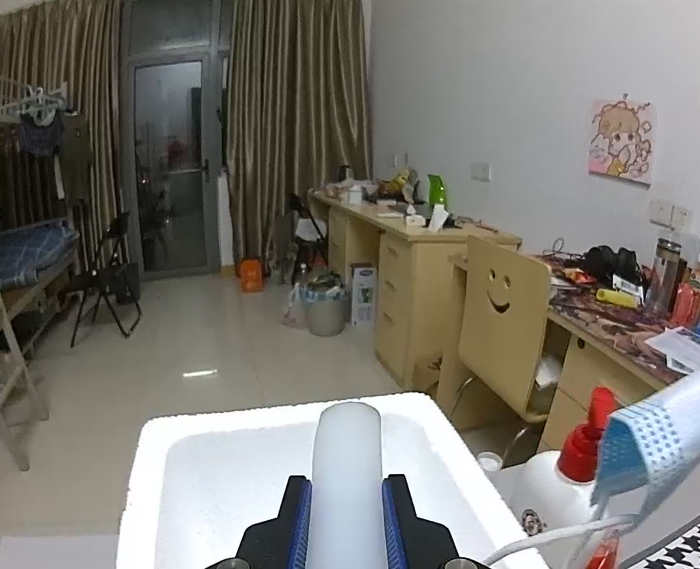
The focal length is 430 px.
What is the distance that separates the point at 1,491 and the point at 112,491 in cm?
51.6

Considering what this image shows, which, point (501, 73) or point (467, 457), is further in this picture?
point (501, 73)

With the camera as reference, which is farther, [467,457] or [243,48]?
[243,48]

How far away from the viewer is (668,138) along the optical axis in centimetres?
105.0

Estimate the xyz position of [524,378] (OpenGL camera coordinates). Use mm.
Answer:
(455, -230, -1026)

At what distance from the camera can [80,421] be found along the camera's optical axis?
1.566 m

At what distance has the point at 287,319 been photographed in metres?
2.610

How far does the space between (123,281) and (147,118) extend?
1.447 m

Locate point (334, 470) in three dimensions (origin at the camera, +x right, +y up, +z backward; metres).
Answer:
(-0.004, -0.052, -0.111)

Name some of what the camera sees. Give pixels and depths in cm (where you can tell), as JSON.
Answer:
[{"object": "smiley-backed chair", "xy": [503, 304], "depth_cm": 108.8}, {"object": "foam cylinder", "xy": [347, 561], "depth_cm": 8.3}, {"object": "foam box", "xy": [150, 450], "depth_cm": 19.2}, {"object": "cartoon poster", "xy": [622, 141], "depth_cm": 124.1}, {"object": "dark glass door", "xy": [168, 165]}, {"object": "pale tiled floor", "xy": [205, 339], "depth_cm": 239.6}]

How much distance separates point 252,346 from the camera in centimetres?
233.3

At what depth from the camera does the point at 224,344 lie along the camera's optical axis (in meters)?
2.342

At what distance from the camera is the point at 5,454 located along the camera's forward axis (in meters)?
1.278

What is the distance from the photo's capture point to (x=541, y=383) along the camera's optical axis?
39.34 inches

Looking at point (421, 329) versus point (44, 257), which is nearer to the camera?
point (421, 329)

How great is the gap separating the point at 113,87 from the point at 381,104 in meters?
2.164

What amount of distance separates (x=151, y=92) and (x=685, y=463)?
3.878m

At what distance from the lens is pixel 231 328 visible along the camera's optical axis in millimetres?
2552
